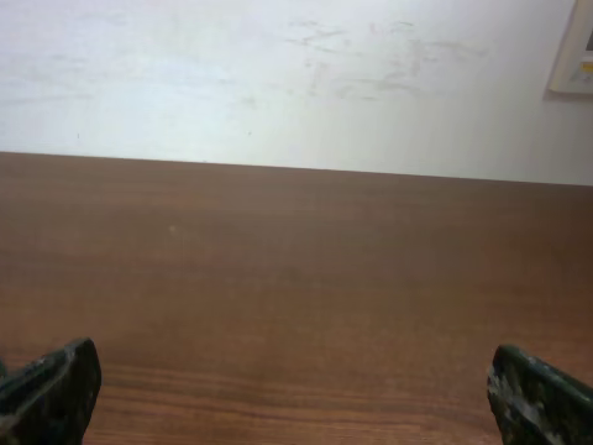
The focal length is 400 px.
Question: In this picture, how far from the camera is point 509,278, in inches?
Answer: It's 16.1 in away.

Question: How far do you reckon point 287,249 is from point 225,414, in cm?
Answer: About 20.1 cm apart.

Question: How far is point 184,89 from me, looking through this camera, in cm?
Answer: It's roughly 57.2 cm from the lens.

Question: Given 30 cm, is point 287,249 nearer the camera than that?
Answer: No.

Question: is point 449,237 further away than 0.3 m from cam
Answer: Yes.

